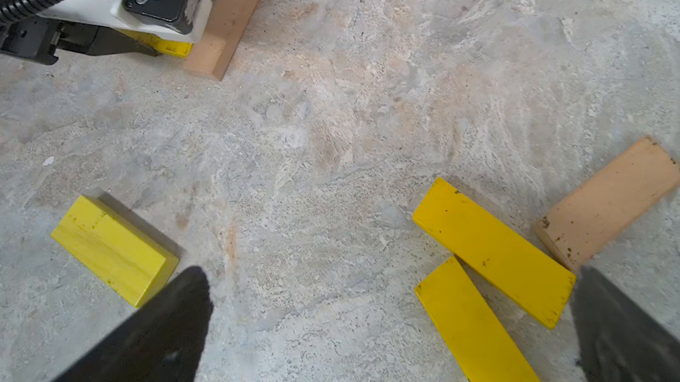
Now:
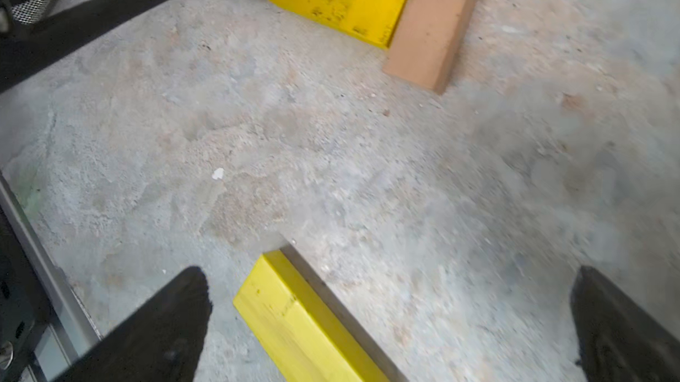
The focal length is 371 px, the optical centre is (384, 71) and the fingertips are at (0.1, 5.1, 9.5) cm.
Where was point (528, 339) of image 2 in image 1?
[258, 199]
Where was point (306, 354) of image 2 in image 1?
[108, 244]
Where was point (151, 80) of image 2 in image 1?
out of view
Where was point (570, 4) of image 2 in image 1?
[291, 28]
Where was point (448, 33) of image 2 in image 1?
[223, 43]
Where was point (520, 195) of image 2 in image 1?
[260, 125]
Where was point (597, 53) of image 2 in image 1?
[302, 49]
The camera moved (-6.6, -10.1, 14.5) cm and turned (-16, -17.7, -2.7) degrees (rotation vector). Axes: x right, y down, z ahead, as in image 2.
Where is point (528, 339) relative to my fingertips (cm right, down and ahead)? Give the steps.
Match in image 1: (258, 199)
Lens distortion: small
With the camera's turn undone = (258, 199) rotated by (16, 17.7, 2.7) degrees = (378, 84)
Parallax in y = 84 − 339 = -255 px
Pixels from centre = 84 − 71 = 13 px
Depth = (focal length × move down − pixels from centre × move ahead) ÷ parallax = (371 × (-10.1) − 13 × 14.5) ÷ (-255) = (-3747.1 − 188.5) ÷ (-255) = -3935.6 ÷ (-255) = 15.4 cm
Right of the camera ≈ 6.1 cm
Down from the camera ≈ 10.4 cm
Offset = (right, down, depth) − fingertips = (6.1, 10.4, 15.4) − (0.1, 5.1, 9.5) = (6.0, 5.3, 5.9) cm
Between the fingers? no
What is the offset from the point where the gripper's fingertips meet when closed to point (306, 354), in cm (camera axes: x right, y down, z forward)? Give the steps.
Match in image 1: (108, 244)
Lens distortion: small
With the camera's turn undone = (108, 244) rotated by (16, 17.7, 2.7) degrees = (266, 106)
Parallax in y = 106 − 354 = -248 px
Pixels from centre = 106 − 71 = 35 px
Depth = (focal length × move down − pixels from centre × move ahead) ÷ parallax = (371 × (-10.1) − 35 × 14.5) ÷ (-248) = (-3747.1 − 507.5) ÷ (-248) = -4254.6 ÷ (-248) = 17.2 cm
Right of the camera ≈ -3.6 cm
Down from the camera ≈ 12.2 cm
Offset = (right, down, depth) − fingertips = (-3.6, 12.2, 17.2) − (0.1, 5.1, 9.5) = (-3.7, 7.1, 7.7) cm
Between the fingers? no
